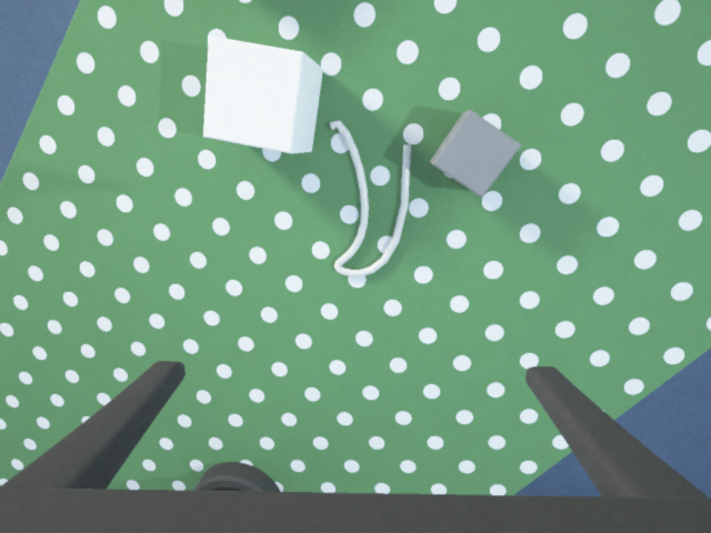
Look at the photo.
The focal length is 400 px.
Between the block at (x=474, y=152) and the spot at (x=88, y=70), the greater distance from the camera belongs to the spot at (x=88, y=70).
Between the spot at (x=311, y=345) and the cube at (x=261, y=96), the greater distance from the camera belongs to the spot at (x=311, y=345).
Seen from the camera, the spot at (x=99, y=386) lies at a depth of 38.9 cm.
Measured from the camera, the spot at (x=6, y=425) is 42.1 cm away.
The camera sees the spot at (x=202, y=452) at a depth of 39.7 cm.
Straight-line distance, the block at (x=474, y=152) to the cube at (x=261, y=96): 13.3 cm.
